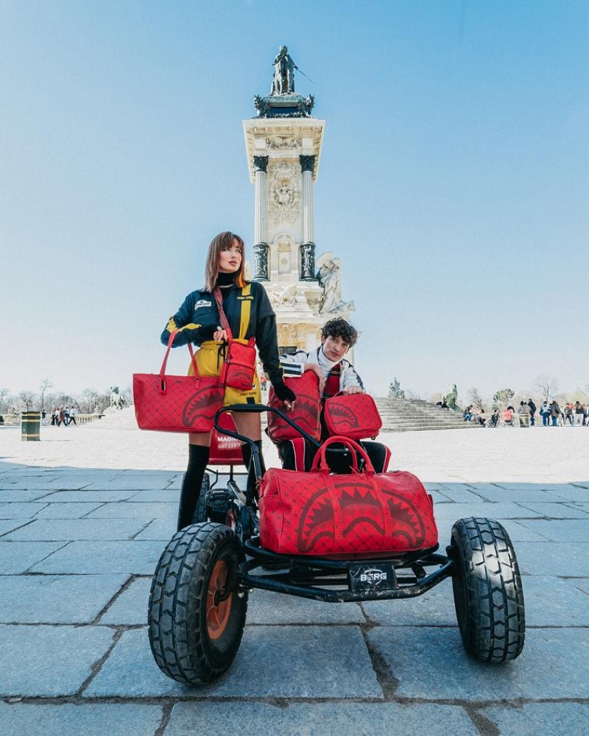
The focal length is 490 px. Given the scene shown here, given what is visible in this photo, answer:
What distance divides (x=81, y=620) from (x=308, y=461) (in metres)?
1.23

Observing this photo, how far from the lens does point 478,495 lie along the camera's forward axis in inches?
204

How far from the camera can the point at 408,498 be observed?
1.71 metres

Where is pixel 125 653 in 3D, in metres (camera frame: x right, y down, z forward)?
(-0.62, 1.05, 1.80)

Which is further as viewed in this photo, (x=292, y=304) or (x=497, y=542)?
(x=292, y=304)

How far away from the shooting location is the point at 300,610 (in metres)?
2.22

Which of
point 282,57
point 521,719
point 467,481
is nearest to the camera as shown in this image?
point 521,719

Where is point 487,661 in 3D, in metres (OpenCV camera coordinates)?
(0.64, 0.98, 1.63)

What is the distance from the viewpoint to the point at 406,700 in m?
1.47

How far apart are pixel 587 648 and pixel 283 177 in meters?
30.4

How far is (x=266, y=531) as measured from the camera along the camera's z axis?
169cm

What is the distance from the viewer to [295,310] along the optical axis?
27.4m

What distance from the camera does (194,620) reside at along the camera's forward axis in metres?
1.46

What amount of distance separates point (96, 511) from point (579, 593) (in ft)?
12.1

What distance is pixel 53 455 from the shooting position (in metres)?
9.44

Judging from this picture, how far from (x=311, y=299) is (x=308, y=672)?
27.4 m

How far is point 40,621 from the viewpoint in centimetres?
208

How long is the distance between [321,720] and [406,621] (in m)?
0.82

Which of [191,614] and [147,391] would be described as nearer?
[191,614]

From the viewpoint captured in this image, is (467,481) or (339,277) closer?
(467,481)

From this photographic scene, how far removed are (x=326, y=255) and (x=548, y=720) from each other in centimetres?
2965

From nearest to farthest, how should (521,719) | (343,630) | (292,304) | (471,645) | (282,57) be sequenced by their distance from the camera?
(521,719)
(471,645)
(343,630)
(292,304)
(282,57)

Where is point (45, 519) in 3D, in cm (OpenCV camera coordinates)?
(-204, 124, 401)
